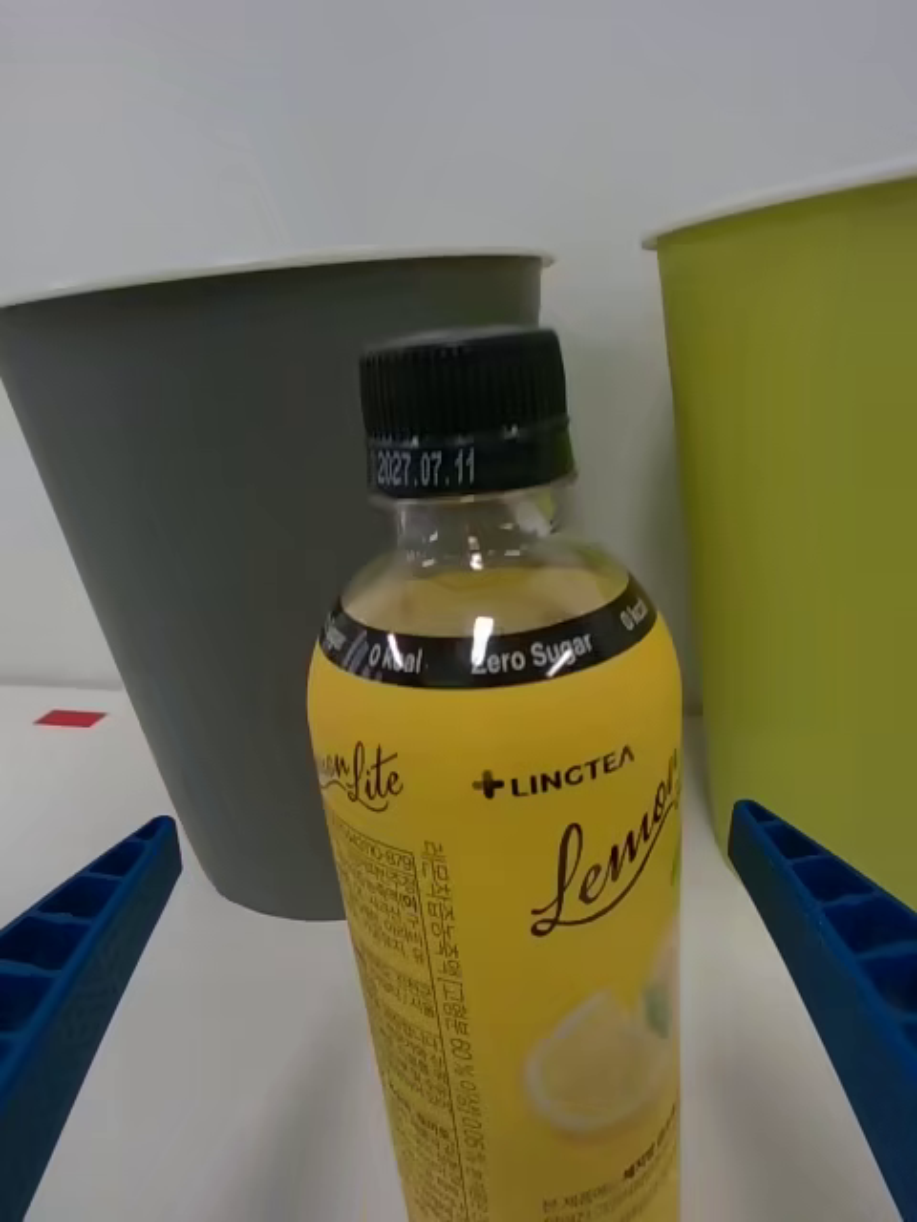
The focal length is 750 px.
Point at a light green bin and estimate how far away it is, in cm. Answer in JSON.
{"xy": [803, 516], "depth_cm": 19.8}
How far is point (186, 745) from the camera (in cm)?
26.2
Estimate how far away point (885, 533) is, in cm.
18.2
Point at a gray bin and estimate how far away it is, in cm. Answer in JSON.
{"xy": [232, 571], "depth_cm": 21.9}
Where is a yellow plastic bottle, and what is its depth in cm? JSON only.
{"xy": [501, 860], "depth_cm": 10.3}
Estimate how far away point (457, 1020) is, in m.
0.12
